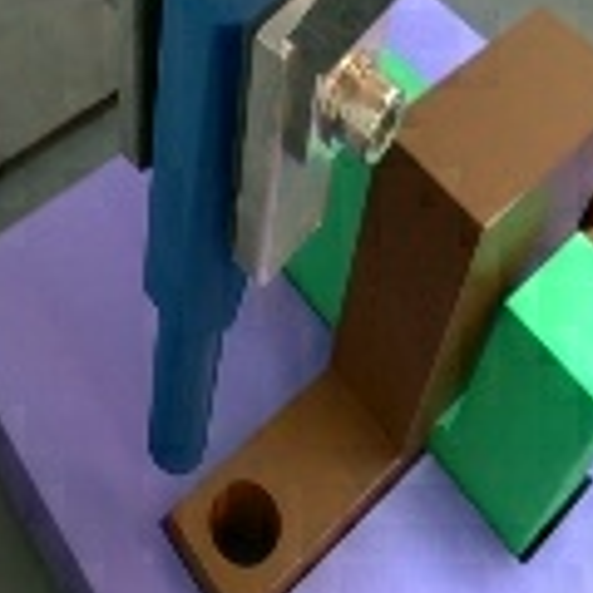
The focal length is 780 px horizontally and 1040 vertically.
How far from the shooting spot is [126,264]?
0.26m

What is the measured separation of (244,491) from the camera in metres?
0.21

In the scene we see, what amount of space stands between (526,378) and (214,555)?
0.08 m

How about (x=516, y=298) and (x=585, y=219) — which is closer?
(x=516, y=298)

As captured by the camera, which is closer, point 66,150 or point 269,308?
point 269,308

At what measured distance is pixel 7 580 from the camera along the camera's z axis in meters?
0.25

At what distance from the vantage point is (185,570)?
0.21 m

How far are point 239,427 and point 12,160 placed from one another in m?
0.18

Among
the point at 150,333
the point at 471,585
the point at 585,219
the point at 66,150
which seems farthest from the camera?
the point at 66,150

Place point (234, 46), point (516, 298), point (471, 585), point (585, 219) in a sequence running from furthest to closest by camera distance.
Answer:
point (585, 219) > point (471, 585) > point (516, 298) > point (234, 46)

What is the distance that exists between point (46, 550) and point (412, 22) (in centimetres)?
22.0

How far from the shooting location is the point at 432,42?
0.33 m

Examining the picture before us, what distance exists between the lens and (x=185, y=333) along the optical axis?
0.17 metres

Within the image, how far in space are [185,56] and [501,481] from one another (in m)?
0.13

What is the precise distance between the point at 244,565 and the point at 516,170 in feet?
0.36

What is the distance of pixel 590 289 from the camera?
202 mm

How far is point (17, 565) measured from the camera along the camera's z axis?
0.831 feet

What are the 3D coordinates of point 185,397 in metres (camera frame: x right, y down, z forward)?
(-0.026, 0.018, 0.180)

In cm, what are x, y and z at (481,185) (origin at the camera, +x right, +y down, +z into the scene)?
(3.9, -1.8, 17.7)

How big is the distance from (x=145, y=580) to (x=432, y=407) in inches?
3.33

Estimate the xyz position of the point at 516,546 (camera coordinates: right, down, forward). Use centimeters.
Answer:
(5.9, 5.2, 22.3)

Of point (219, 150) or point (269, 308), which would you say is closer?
point (219, 150)

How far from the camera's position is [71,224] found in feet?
0.85
